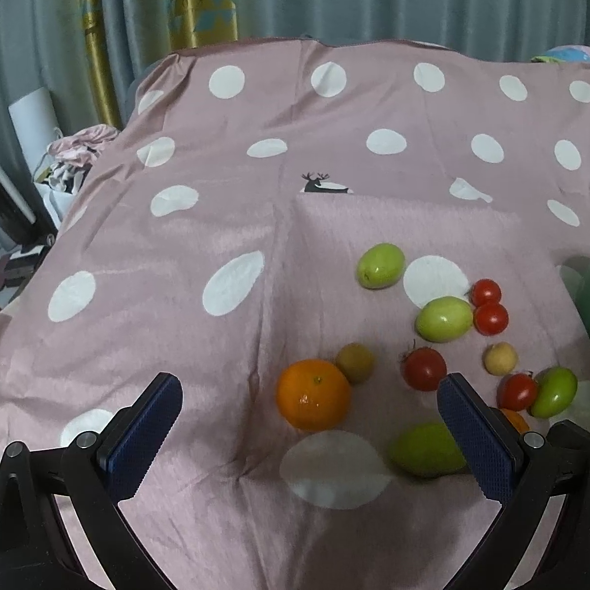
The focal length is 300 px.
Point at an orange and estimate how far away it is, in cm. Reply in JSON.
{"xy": [314, 393], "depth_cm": 16.5}
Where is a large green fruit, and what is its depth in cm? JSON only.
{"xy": [557, 388], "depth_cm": 15.6}
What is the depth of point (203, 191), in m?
0.382
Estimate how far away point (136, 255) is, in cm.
30.0
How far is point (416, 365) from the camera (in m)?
0.192
